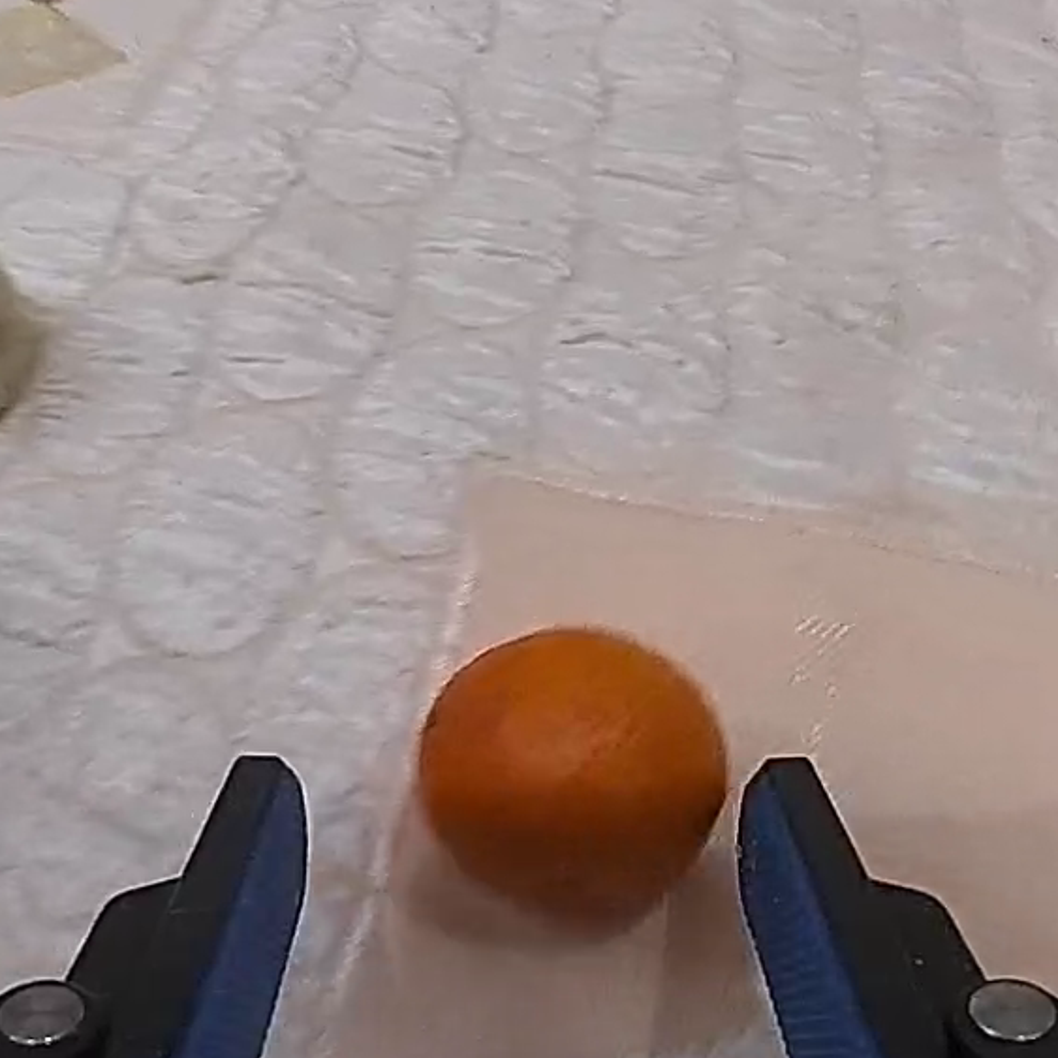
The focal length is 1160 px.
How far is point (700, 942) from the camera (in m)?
0.130
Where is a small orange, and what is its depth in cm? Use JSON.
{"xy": [572, 754], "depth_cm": 11.5}
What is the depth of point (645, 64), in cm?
23.6
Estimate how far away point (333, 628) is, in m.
0.158
